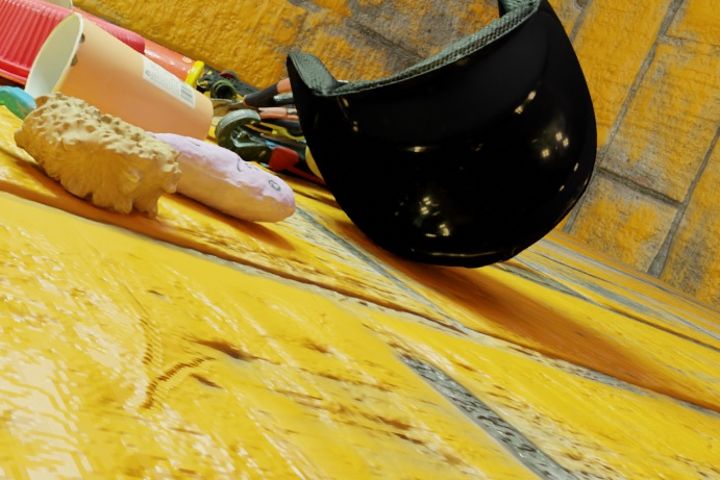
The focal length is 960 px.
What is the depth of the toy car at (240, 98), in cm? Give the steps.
Opposite edges: (196, 80), (293, 104)
Physical size across the line of sight ≈ 10.9 cm
Size in the image = √((293 - 196)² + (104 - 80)²) = 100 px
Depth = focal length × physical size / size in the image = 960 × 10.9 / 100 = 104.6 cm
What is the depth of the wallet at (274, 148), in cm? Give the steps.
Opposite edges: (232, 140), (305, 158)
Physical size across the line of sight ≈ 8.5 cm
Size in the image = √((305 - 232)² + (158 - 140)²) = 75 px
Depth = focal length × physical size / size in the image = 960 × 8.5 / 75 = 108.8 cm
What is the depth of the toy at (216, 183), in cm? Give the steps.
Opposite edges: (154, 135), (295, 201)
Physical size across the line of sight ≈ 10.2 cm
Size in the image = √((295 - 154)² + (201 - 135)²) = 156 px
Depth = focal length × physical size / size in the image = 960 × 10.2 / 156 = 62.8 cm
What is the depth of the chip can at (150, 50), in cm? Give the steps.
Opposite edges: (75, 7), (195, 82)
Physical size across the line of sight ≈ 16.2 cm
Size in the image = √((195 - 75)² + (82 - 7)²) = 142 px
Depth = focal length × physical size / size in the image = 960 × 16.2 / 142 = 109.5 cm
